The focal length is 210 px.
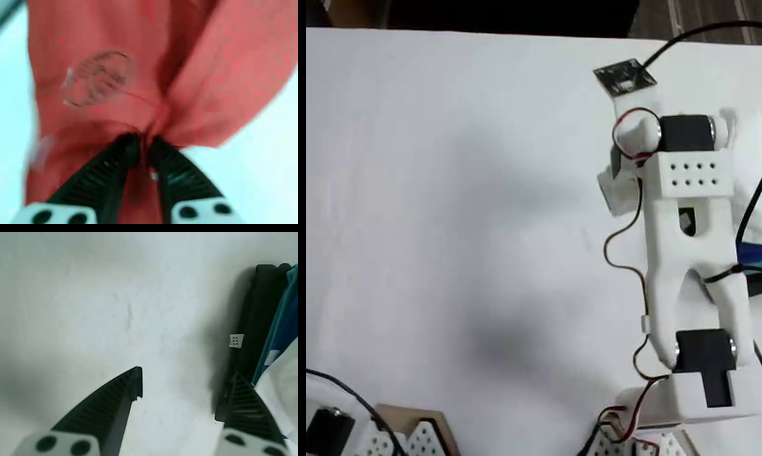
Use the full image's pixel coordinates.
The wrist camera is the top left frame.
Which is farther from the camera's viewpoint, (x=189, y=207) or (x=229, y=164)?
(x=229, y=164)

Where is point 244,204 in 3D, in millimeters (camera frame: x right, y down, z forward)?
(56, 54, 124)

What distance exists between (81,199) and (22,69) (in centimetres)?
14.0

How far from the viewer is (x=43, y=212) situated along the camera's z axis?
0.242 feet

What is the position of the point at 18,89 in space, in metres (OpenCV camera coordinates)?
(-0.108, -0.019, 0.174)

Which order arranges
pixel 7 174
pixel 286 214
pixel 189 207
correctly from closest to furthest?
pixel 189 207
pixel 286 214
pixel 7 174

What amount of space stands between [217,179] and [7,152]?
0.162 m

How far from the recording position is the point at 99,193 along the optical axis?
0.086m

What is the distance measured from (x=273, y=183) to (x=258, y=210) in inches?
0.71

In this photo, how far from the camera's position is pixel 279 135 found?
125mm

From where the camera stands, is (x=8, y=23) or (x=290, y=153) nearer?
(x=290, y=153)

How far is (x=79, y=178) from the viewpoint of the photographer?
0.092m

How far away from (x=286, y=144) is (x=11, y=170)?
0.197 m

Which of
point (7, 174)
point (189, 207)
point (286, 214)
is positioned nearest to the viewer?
point (189, 207)

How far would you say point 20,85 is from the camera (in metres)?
0.174

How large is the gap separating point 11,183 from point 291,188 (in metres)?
0.195

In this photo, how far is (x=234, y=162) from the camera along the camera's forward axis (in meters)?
0.130

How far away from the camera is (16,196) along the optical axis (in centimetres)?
16.4

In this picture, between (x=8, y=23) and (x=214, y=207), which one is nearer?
(x=214, y=207)

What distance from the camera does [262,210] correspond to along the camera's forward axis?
12.1cm

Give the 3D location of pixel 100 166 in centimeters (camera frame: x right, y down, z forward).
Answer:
(-2.3, 2.5, 9.9)

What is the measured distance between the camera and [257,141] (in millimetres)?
128
